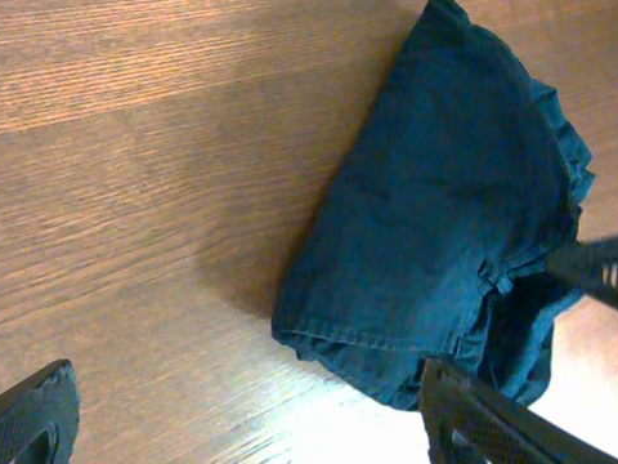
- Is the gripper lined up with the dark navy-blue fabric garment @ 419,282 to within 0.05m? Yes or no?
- No
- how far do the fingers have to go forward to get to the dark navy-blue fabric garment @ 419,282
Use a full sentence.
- Looking down the gripper's axis, the fingertips are behind the dark navy-blue fabric garment @ 419,282 by 15.3cm.
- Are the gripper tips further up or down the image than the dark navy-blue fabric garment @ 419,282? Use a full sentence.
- In the image, the gripper tips appear further down.
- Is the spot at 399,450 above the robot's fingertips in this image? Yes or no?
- No.
